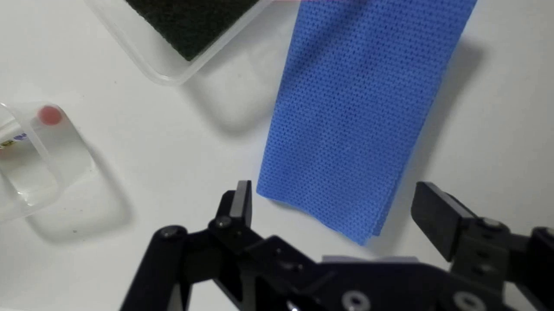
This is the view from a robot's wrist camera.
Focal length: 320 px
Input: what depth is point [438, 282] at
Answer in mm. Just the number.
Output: 91
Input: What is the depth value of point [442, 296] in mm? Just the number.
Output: 84
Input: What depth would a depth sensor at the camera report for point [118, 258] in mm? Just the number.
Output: 420
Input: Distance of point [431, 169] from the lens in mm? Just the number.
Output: 274
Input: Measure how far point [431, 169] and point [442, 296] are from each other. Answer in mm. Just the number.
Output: 212
